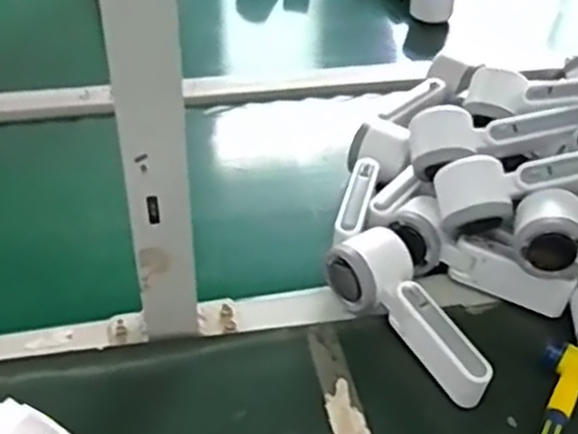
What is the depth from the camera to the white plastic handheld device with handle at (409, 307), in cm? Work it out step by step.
Opposite edges: (351, 236), (471, 408)
Real span across the view: about 16.6 cm
Span in pixels = sqrt((471 - 351)^2 + (408 - 236)^2) = 210 px
Focal length: about 770 px
Depth = focal length * real span / span in pixels = 770 * 16.6 / 210 = 60.9 cm
